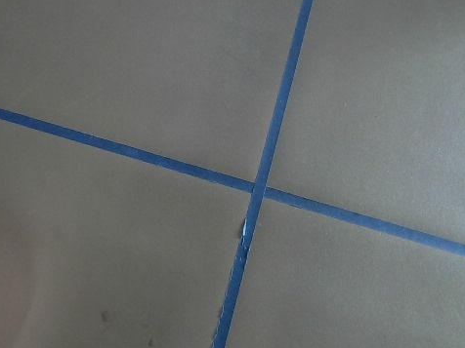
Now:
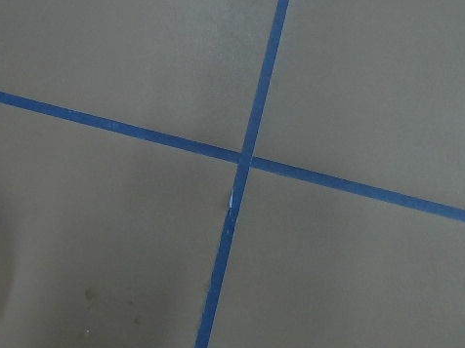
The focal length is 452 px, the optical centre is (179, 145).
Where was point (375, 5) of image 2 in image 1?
[385, 45]
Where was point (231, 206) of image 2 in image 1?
[244, 234]
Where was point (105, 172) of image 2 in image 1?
[124, 197]
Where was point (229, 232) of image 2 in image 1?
[241, 260]
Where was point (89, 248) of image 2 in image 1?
[106, 270]
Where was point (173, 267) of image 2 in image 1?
[187, 292]
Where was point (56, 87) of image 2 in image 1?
[79, 113]
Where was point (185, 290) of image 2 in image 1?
[198, 315]
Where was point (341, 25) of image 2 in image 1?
[353, 63]
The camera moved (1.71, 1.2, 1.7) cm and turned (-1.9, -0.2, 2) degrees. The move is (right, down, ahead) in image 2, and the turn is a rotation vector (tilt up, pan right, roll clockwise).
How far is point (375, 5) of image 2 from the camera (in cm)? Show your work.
Match in image 1: (385, 45)
Lens distortion: small
Corrected for the turn = (385, 45) rotated by (1.9, 0.2, -2) degrees = (385, 22)
Parallax in y = 22 - 5 = 17 px
Pixels from centre = 22 - 145 = -123 px
Depth = (focal length × move down - pixels from centre × move ahead) / parallax = (452 × 1.2 - (-123) × 1.7) / 17 = (542.4 - (-209.1)) / 17 = 751.5 / 17 = 44.2 cm
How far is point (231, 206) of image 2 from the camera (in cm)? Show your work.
Match in image 1: (244, 234)
Lens distortion: small
Corrected for the turn = (244, 234) rotated by (1.9, 0.2, -2) degrees = (248, 216)
Parallax in x = 248 - 231 = 17 px
Pixels from centre = 248 - 179 = 69 px
Depth = (focal length × move right - pixels from centre × move ahead) / parallax = (452 × 1.71 - 69 × 1.7) / 17 = (772.92 - 117.3) / 17 = 655.62 / 17 = 38.6 cm
